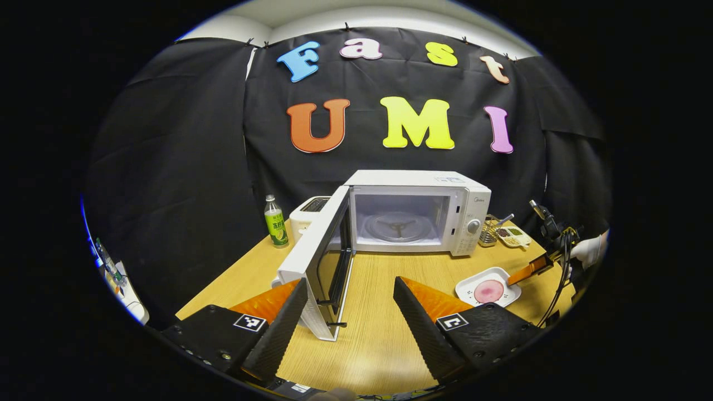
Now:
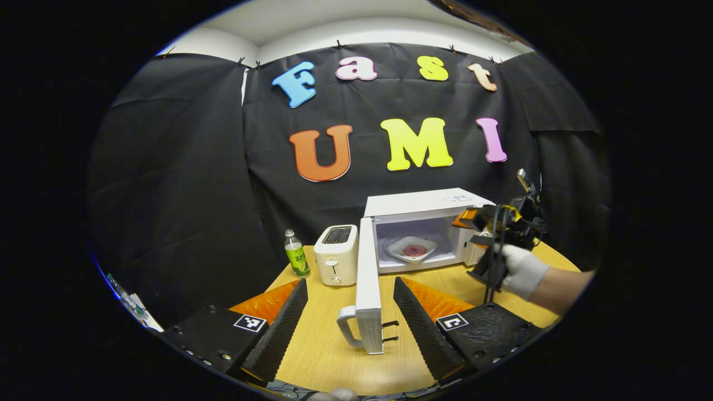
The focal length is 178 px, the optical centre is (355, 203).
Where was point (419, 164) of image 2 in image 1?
[417, 143]
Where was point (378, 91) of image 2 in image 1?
[381, 70]
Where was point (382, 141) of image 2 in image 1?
[380, 117]
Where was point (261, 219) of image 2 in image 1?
[252, 188]
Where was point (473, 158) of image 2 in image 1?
[476, 145]
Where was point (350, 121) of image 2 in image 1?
[348, 96]
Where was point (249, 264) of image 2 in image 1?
[235, 233]
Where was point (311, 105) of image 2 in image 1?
[311, 80]
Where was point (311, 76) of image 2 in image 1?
[315, 53]
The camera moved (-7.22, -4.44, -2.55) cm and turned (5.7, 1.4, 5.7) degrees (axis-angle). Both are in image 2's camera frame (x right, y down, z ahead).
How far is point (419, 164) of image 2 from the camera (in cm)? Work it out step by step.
Match in image 1: (417, 143)
Lens distortion: too large to triangulate
Estimated depth ~ 80.4 cm
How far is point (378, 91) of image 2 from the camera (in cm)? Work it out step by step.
Match in image 1: (381, 70)
Lens distortion: too large to triangulate
Estimated depth ~ 73.4 cm
